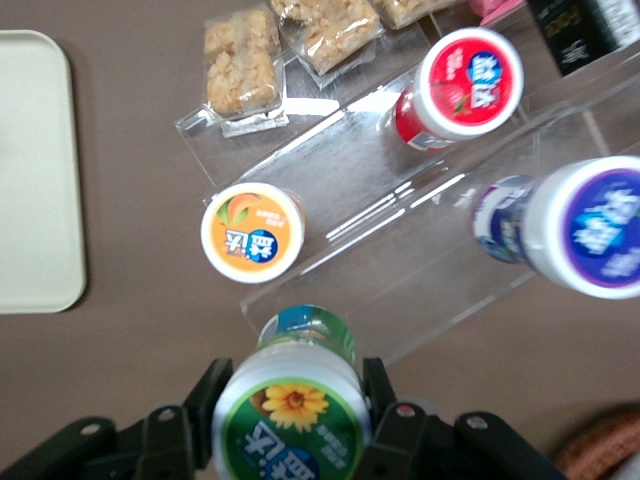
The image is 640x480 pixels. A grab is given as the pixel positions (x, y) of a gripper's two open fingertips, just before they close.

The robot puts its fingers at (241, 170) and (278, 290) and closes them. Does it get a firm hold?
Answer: Yes

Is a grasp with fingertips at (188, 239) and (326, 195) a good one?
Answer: Yes

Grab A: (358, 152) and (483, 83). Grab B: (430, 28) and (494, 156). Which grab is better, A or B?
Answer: B

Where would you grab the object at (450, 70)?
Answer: [[409, 52], [495, 146]]

